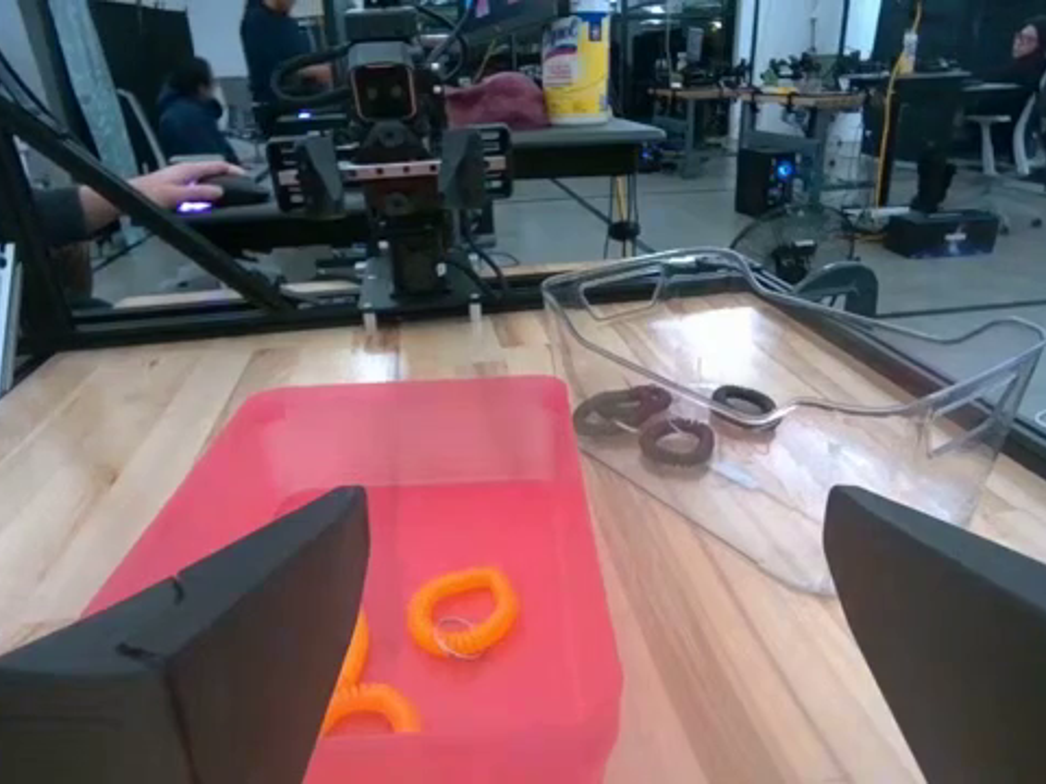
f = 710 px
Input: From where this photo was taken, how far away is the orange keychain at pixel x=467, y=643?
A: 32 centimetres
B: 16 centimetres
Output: A
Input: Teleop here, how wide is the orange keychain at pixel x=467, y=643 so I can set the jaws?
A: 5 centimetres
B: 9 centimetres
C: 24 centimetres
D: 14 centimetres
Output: A
